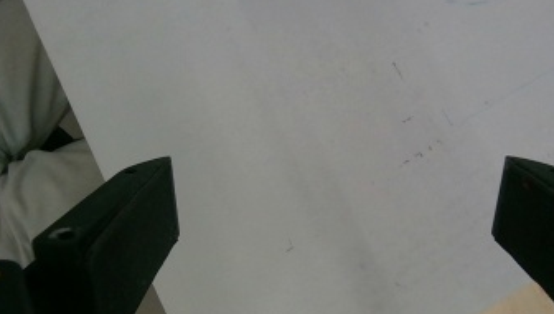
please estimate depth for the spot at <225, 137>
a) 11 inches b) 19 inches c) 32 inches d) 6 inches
a
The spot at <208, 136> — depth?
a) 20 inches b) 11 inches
b
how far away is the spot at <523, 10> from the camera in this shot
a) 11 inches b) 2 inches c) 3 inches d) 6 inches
a
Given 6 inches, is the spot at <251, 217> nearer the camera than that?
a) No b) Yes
a
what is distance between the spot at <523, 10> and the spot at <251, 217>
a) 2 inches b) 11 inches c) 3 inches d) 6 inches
b
